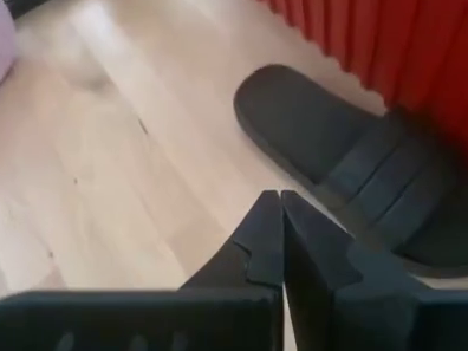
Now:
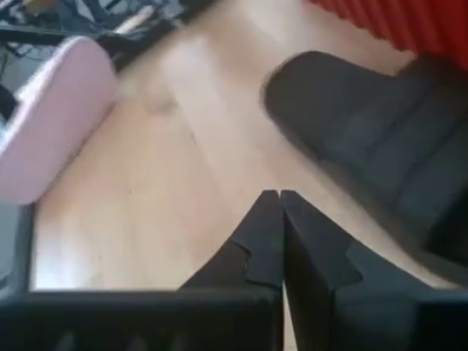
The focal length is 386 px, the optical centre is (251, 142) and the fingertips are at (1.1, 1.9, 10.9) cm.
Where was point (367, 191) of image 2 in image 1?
[354, 211]
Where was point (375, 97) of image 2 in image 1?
[359, 135]
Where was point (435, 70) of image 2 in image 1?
[401, 120]
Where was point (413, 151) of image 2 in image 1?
[393, 187]
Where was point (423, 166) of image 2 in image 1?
[399, 197]
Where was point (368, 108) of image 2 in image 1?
[357, 146]
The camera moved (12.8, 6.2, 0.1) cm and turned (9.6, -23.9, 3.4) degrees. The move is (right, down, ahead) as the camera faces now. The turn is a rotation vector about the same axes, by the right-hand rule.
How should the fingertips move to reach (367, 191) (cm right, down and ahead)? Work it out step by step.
Match in image 1: (354, 211)
Lens distortion: small
Corrected for the turn = (354, 211) rotated by (-9.6, 23.9, -3.4) degrees = (582, 294)
Disparity in x = 582 - 367 = 215 px
Pixels from centre = 582 - 251 = 331 px
Depth = (focal length × move right - pixels from centre × move ahead) / disparity = (386 × 12.8 - 331 × 0.1) / 215 = (4940.8 - 33.1) / 215 = 4907.7 / 215 = 22.8 cm
Right of the camera = (x - centre x) × depth / focal length = (367 - 251) × 22.8 / 386 = 6.9 cm
Down from the camera = (y - centre y) × depth / focal length = (191 - 142) × 22.8 / 386 = 2.9 cm
From the fingertips = (right, down, depth) - fingertips = (6.9, 2.9, 22.8) - (1.1, 1.9, 10.9) = (5.8, 1.0, 11.9) cm
Between the fingers? no
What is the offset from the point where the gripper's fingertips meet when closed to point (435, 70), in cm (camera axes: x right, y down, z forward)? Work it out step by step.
Match in image 1: (401, 120)
Lens distortion: small
Corrected for the turn = (401, 120) rotated by (-9.6, 23.9, -3.4) degrees = (640, 172)
Disparity in x = 640 - 435 = 205 px
Pixels from centre = 640 - 251 = 389 px
Depth = (focal length × move right - pixels from centre × move ahead) / disparity = (386 × 12.8 - 389 × 0.1) / 205 = (4940.8 - 38.9) / 205 = 4901.9 / 205 = 23.9 cm
Right of the camera = (x - centre x) × depth / focal length = (435 - 251) × 23.9 / 386 = 11.4 cm
Down from the camera = (y - centre y) × depth / focal length = (70 - 142) × 23.9 / 386 = -4.5 cm
From the fingertips = (right, down, depth) - fingertips = (11.4, -4.5, 23.9) - (1.1, 1.9, 10.9) = (10.3, -6.4, 13.0) cm
Between the fingers? no
